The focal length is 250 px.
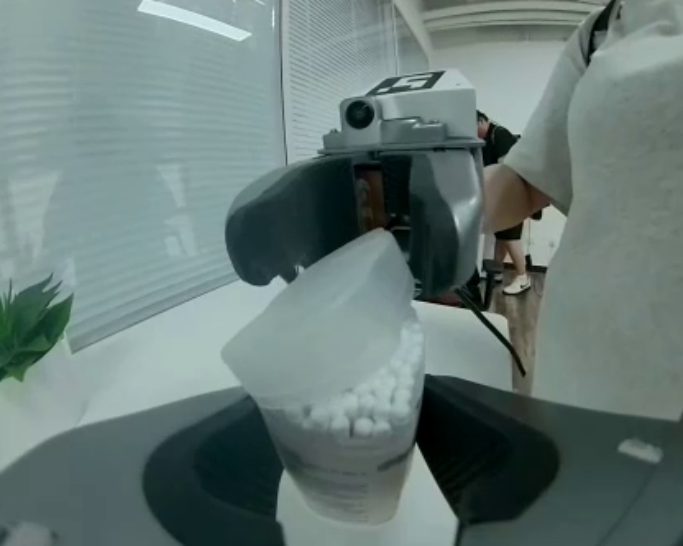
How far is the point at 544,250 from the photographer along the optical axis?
7.272 feet

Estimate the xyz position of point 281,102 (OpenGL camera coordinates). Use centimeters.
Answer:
(-18.4, 50.2, -63.3)

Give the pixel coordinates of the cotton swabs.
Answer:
[362, 395]

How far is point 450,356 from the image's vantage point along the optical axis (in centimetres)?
30.1

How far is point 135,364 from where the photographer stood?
29.8cm

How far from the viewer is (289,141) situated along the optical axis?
684mm

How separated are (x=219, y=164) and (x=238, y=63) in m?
0.28

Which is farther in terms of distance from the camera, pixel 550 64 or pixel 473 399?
pixel 550 64

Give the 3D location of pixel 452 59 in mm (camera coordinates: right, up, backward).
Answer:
(1146, 2256, -1946)

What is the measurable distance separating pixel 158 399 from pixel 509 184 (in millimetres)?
522

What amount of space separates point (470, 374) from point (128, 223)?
607 mm

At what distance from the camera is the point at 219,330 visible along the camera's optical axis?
0.39 m

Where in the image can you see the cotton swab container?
(343, 459)

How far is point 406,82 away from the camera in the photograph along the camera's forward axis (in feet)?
0.48

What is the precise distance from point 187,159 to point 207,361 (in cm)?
41.8

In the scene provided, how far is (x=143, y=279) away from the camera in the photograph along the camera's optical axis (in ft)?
1.40

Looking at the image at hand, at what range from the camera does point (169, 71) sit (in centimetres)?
36.7

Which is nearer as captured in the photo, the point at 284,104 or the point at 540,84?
the point at 284,104

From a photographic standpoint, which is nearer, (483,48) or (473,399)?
(473,399)
